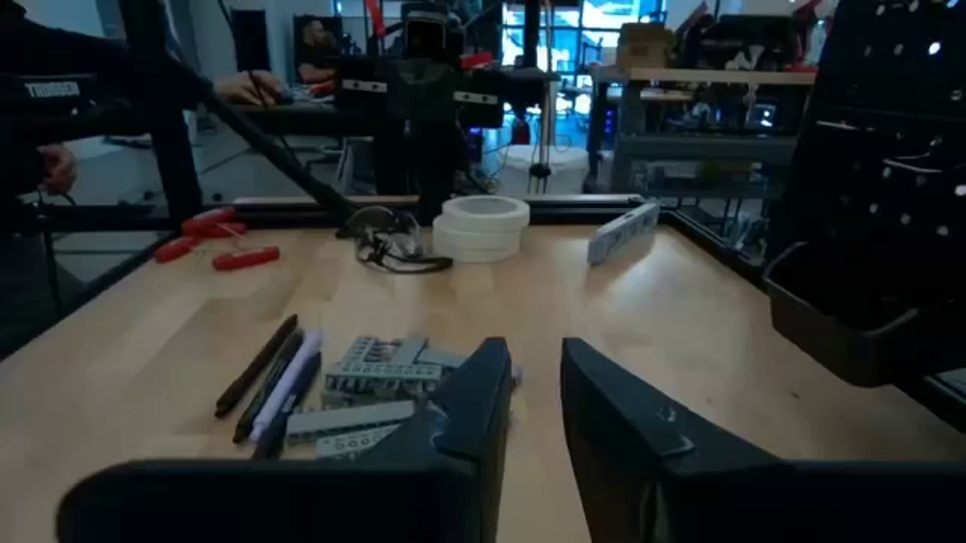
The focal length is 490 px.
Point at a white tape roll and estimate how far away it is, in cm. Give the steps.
Location: (494, 219)
Endpoints: (444, 213), (529, 213)
Apparent size = 529 - 444 = 85 px
Actual size: about 10.2 cm
Distance from the camera = focal length * actual size / apparent size = 490 * 10.2 / 85 = 58.8 cm
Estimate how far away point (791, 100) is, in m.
2.404
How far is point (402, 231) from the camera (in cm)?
69.2
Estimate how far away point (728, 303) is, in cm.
50.5
